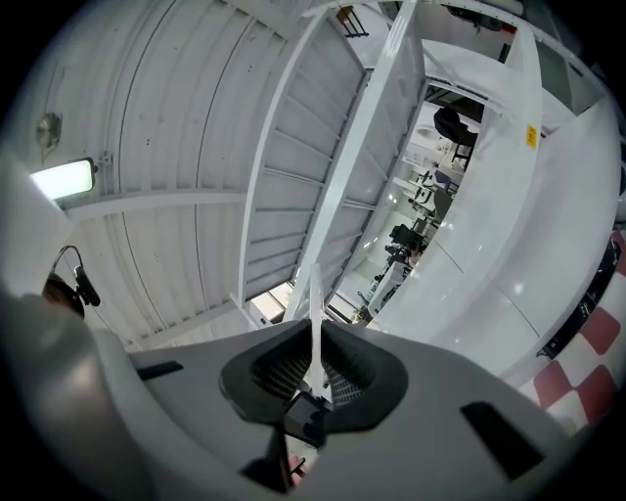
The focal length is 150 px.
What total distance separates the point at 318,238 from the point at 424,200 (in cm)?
563.8

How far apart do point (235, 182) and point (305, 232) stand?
105.1 centimetres

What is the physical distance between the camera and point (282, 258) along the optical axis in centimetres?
115.1

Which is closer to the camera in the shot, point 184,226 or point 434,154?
point 184,226

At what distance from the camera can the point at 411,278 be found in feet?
2.478

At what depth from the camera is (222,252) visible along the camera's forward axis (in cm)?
179.9

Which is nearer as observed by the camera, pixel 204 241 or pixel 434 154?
pixel 204 241

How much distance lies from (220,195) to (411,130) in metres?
1.604

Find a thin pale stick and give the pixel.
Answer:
[315, 312]

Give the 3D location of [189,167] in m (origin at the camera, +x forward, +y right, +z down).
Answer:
(1.001, -1.161, -0.754)

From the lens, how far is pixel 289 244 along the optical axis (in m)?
1.129

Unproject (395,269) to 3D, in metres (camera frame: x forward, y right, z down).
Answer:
(2.296, 1.327, 0.324)

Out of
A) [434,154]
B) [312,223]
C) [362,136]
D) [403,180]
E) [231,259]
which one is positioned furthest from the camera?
[403,180]

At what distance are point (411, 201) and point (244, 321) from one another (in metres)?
6.375

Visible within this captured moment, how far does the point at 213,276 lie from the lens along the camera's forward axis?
6.143ft

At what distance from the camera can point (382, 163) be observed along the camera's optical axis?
2.033ft

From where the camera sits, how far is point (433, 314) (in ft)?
1.007

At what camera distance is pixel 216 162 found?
1.180 meters
